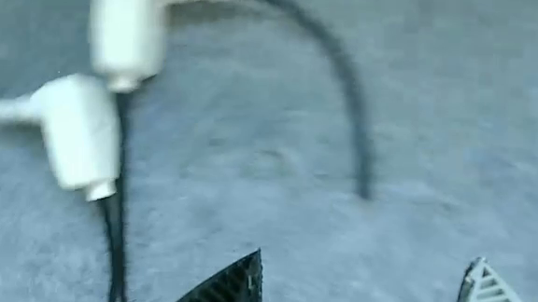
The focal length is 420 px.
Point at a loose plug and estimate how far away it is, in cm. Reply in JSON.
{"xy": [74, 136], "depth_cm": 18.7}
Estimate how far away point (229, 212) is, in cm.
21.0
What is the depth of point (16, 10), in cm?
21.2
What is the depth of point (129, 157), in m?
0.21
